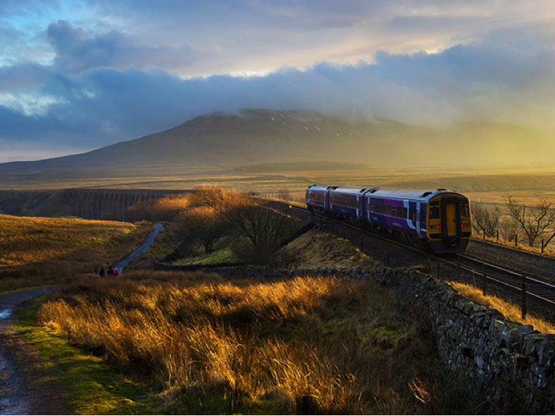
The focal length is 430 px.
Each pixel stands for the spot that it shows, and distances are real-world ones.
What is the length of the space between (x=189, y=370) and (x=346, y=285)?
29.5 feet

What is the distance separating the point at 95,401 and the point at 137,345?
2191 millimetres

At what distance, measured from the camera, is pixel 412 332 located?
11301mm

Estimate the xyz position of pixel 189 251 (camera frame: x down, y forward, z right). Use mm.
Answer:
(6215, 60167, -12504)

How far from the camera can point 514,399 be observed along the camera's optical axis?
6175 millimetres

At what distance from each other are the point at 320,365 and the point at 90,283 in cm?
2174

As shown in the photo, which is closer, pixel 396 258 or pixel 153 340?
pixel 153 340

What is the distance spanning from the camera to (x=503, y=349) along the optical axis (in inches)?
283

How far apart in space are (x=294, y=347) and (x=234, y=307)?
444 cm

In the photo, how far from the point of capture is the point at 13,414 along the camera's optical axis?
18.4ft

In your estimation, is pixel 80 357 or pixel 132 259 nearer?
pixel 80 357

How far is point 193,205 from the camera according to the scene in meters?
78.5

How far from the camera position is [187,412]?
5591 mm

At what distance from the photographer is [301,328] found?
1155 centimetres

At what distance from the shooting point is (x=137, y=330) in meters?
8.96

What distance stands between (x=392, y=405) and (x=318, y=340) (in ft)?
16.2

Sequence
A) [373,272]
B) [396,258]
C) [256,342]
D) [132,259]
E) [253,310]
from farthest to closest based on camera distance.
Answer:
[132,259], [396,258], [373,272], [253,310], [256,342]

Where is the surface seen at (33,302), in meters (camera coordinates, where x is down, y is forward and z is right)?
(4.70, 20.98, -12.15)

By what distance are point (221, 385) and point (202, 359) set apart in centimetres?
138

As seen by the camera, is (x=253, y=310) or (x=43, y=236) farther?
(x=43, y=236)

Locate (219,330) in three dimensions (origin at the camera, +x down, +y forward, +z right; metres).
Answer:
(2.70, 9.35, -1.28)

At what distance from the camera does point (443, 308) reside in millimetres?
10902

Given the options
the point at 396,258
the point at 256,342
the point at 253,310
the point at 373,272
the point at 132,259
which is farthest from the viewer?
the point at 132,259
